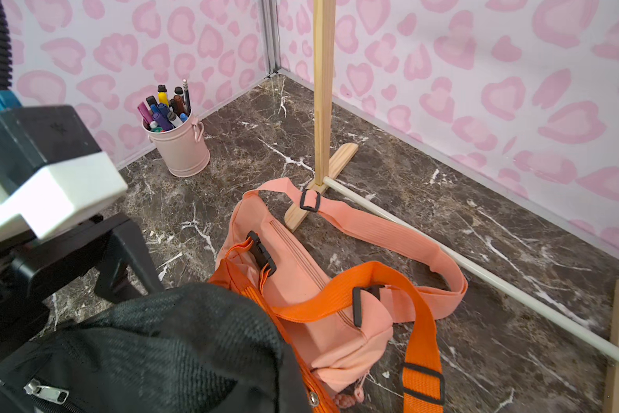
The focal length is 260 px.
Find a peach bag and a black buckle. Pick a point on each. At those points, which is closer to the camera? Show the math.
Peach bag: pixel (335, 316), depth: about 35.1 cm
Black buckle: pixel (259, 252), depth: about 39.7 cm
Compare the depths: 35.1 < 39.7
Closer to the camera: peach bag
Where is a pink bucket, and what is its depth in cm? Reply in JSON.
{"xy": [183, 150], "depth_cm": 50.2}
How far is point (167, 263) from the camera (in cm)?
44.5
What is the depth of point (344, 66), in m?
0.618
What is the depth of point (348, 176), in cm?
51.1
